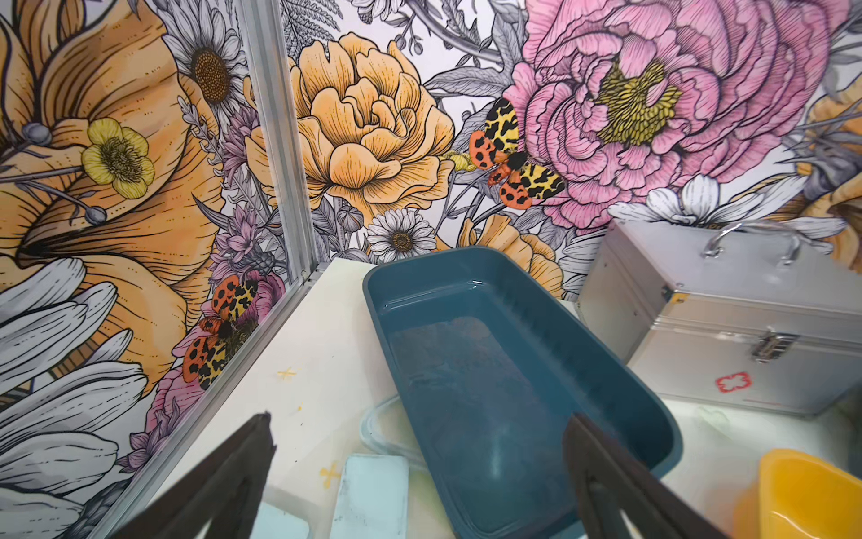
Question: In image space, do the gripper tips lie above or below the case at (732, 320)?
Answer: The gripper tips appear below the case at (732, 320) in the shot.

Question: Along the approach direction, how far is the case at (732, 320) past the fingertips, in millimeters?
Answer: About 194 millimeters, forward only.

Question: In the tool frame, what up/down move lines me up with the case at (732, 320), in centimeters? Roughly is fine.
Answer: It's 11 centimeters down.

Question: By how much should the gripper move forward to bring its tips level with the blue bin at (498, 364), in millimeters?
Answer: Approximately 250 millimeters.

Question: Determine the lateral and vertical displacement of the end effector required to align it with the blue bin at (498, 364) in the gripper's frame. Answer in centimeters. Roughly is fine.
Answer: Shift 11 centimeters right and 22 centimeters down.

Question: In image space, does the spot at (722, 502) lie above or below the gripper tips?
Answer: The spot at (722, 502) appears below the gripper tips in the 2D image.

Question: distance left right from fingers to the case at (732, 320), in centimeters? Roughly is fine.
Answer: Close to 33 centimeters right.

